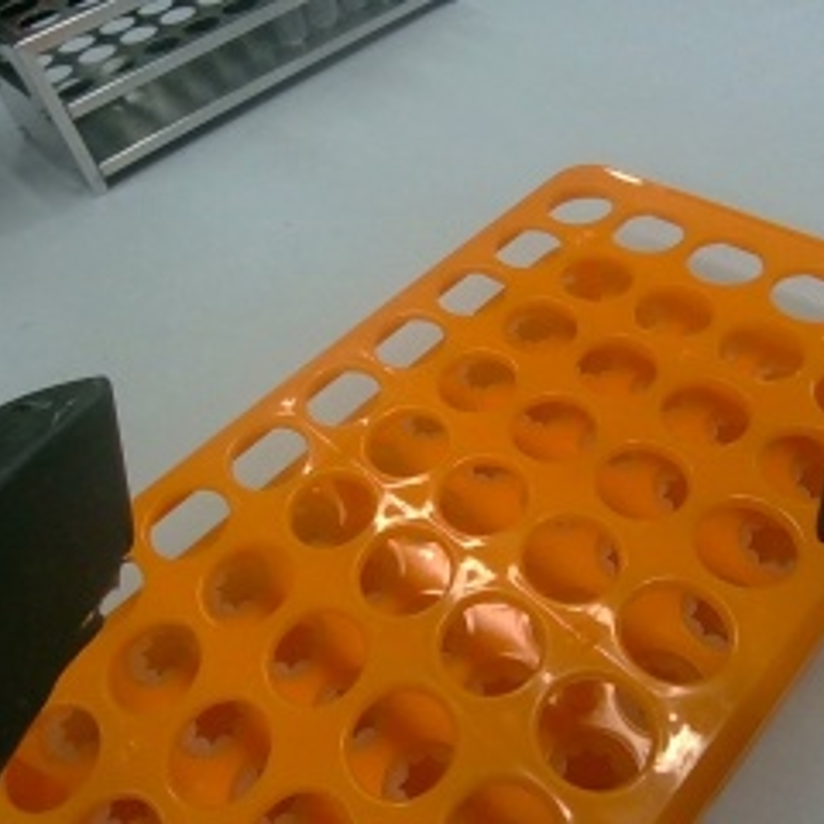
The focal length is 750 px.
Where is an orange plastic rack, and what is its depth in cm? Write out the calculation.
Location: (478, 609)
Opposite edges: (248, 412), (727, 774)
Size in the image = sqrt((727 - 248)^2 + (774 - 412)^2) = 600 px
Actual size ≈ 12.2 cm
Distance = focal length * actual size / size in the image = 750 * 12.2 / 600 = 15.2 cm
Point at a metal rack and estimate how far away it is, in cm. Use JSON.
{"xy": [115, 73], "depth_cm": 33.9}
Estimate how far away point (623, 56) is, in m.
0.36
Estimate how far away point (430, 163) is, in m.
0.33
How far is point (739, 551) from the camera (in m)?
0.14
